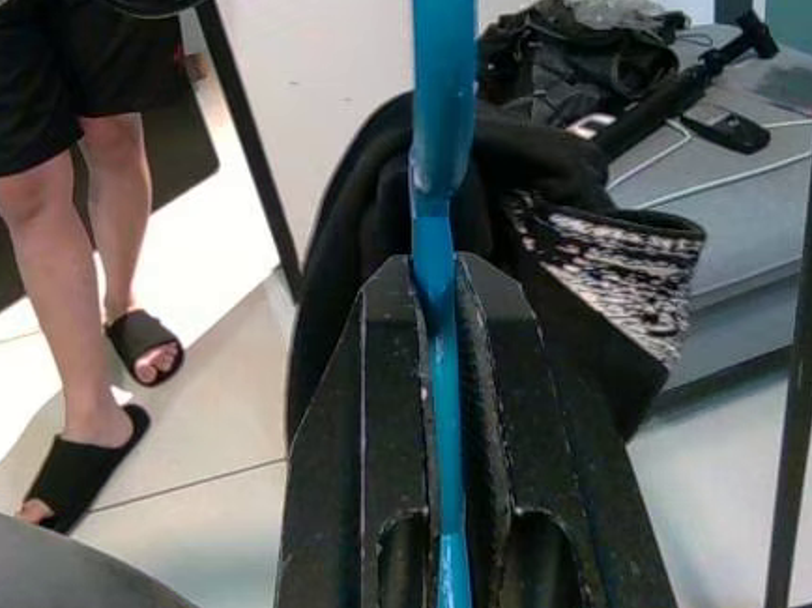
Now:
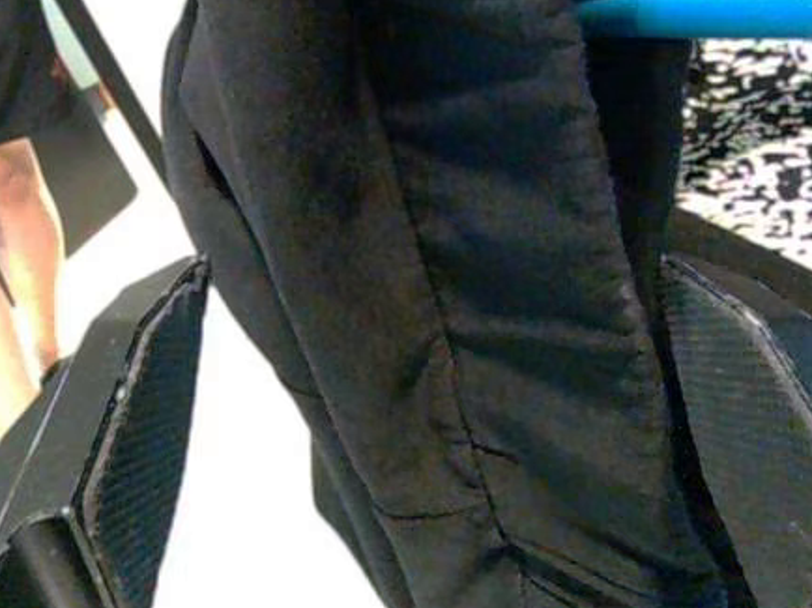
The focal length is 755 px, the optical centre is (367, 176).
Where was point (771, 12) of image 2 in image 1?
moved
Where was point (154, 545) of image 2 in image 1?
on the gripper
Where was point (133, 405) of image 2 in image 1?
on the gripper
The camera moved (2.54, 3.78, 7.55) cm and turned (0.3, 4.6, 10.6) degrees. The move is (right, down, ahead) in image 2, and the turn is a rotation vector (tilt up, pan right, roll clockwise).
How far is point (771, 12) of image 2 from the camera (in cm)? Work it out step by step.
Same point in image 1: it moved, so can't triangulate
Depth ≈ 8.6 cm
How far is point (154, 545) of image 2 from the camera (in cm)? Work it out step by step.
Same point in image 1: it moves with the camera, so can't triangulate
Depth ≈ 8.2 cm
